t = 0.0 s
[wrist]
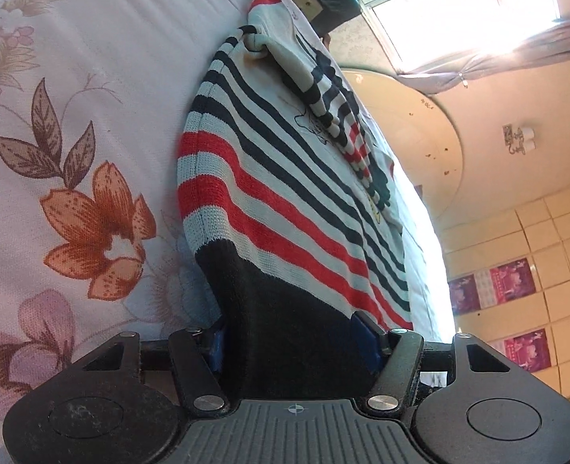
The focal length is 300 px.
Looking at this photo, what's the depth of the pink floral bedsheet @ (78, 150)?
0.10 m

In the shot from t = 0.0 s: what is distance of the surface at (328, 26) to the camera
1.41 m

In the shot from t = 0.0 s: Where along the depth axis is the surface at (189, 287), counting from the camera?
0.13 m

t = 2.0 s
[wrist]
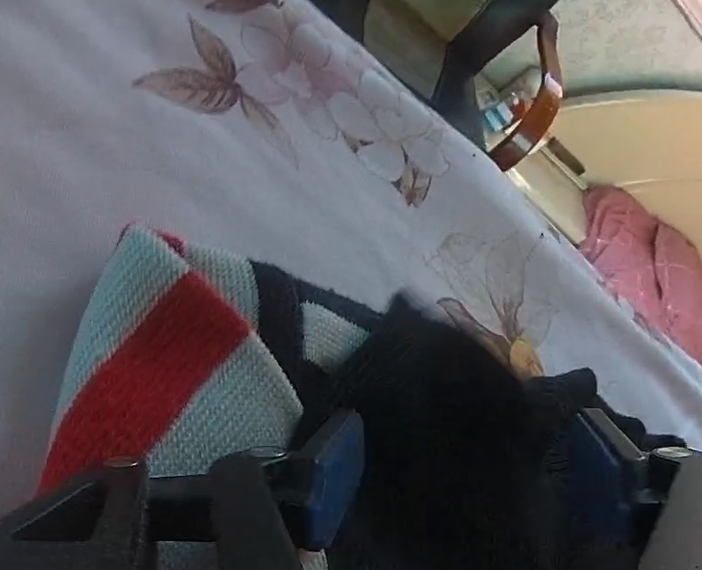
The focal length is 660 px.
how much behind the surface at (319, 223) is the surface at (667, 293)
1.32 m

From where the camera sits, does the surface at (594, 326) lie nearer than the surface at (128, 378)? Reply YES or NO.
NO

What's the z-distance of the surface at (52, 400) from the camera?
0.13 m

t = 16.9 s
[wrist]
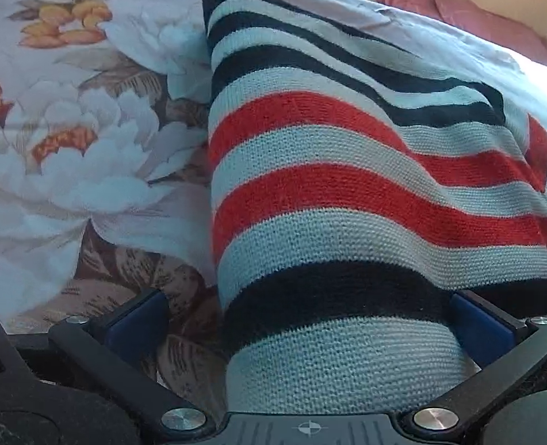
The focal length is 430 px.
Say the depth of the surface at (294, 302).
0.11 m

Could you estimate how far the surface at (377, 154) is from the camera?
0.15 m

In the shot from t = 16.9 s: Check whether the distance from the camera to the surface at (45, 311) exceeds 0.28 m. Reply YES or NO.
NO

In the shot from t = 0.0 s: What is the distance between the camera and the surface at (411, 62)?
1.66 m

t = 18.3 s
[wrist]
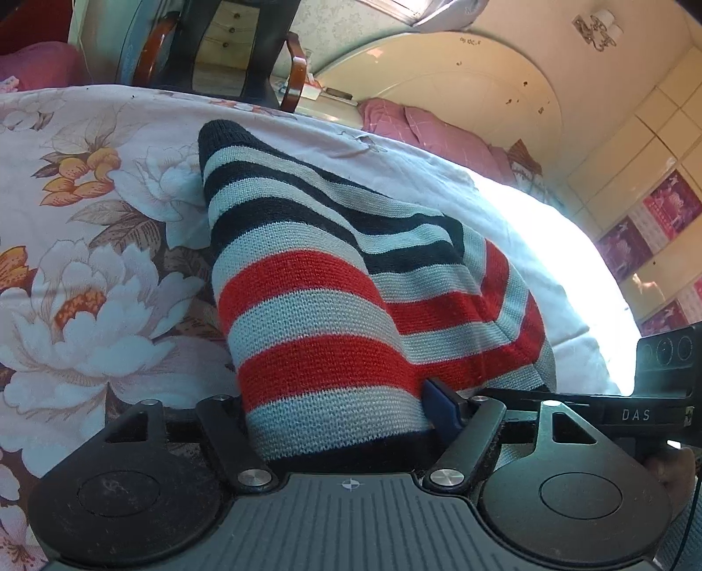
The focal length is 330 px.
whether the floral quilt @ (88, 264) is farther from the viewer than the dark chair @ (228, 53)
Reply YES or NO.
NO

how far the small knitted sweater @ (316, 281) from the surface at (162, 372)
0.09 m

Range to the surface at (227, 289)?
0.12 m

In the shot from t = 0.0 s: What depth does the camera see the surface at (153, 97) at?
0.14 m

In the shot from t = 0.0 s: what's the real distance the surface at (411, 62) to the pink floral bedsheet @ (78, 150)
2.15 m

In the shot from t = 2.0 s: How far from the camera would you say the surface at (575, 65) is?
1.51 m

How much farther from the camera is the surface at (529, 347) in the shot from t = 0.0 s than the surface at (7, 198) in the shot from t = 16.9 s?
1.79 m

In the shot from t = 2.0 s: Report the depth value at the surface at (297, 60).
0.25 m

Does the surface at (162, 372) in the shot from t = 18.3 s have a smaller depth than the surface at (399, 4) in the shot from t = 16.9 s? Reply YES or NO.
YES

